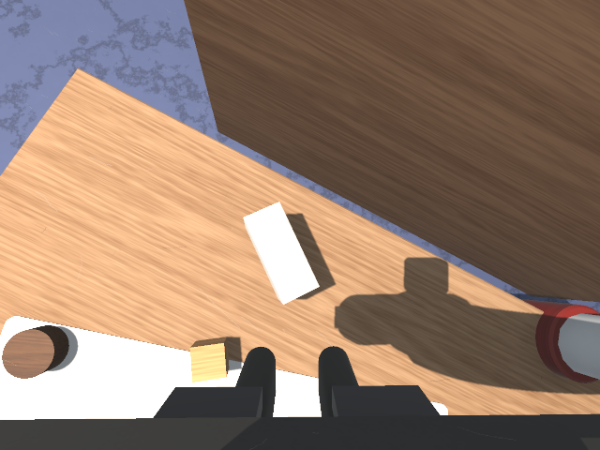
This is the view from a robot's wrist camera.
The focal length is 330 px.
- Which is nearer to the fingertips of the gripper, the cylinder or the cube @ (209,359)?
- the cube
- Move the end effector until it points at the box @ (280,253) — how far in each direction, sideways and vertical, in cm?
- left by 1.5 cm, then up by 2.0 cm
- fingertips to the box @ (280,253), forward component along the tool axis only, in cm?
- 20.0 cm
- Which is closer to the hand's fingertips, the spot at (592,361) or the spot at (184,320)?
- the spot at (184,320)
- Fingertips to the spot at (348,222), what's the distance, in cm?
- 29.8 cm
